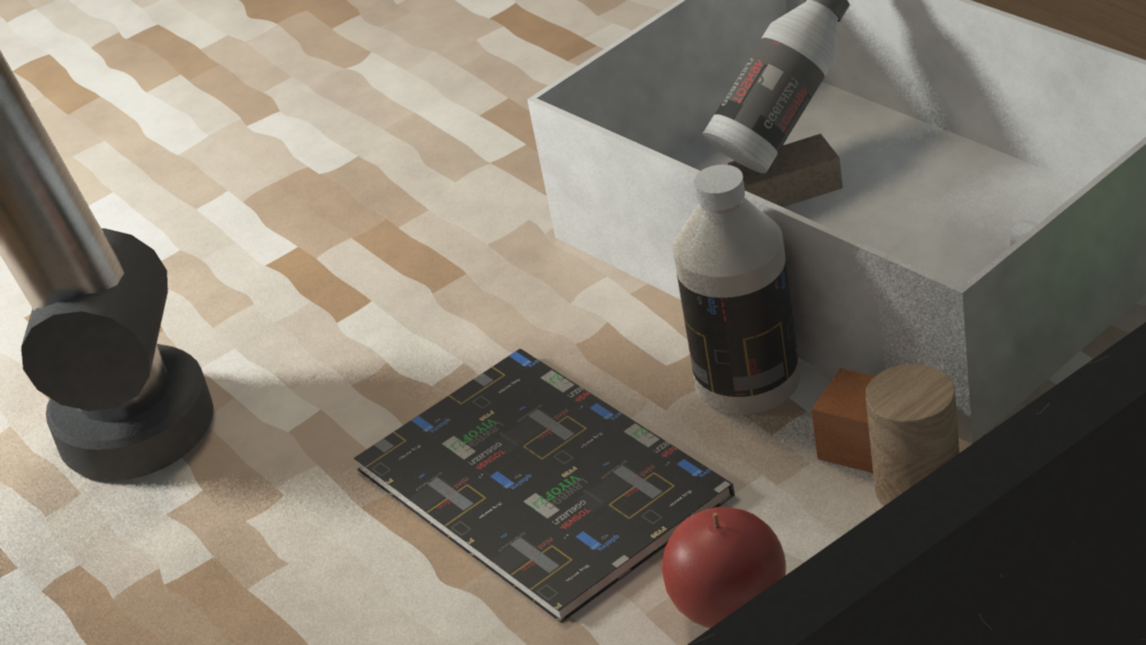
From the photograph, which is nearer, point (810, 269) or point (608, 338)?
point (810, 269)

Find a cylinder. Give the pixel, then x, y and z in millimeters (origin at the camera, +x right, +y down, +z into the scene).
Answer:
[909,426], at (196, 60, 1329)

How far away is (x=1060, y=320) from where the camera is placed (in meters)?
1.436

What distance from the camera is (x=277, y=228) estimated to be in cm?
172.2

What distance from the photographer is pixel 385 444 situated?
4.886ft

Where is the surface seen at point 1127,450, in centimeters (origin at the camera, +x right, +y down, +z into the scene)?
(15.3, 3.5, 63.1)

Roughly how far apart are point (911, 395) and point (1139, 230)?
0.749 ft

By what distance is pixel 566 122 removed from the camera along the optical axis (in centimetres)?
156.2

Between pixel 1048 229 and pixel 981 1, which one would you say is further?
pixel 981 1

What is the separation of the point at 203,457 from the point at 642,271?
328 mm

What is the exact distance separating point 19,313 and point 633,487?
0.533m

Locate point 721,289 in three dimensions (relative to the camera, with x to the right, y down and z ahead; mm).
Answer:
(92, -20, 1410)

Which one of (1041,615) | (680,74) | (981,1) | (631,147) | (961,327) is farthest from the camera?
(981,1)

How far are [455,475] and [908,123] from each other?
471mm

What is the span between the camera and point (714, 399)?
58.06 inches

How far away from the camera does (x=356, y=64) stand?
6.207 feet

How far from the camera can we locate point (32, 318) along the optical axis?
1463 millimetres

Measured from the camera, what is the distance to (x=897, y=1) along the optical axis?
164.2cm
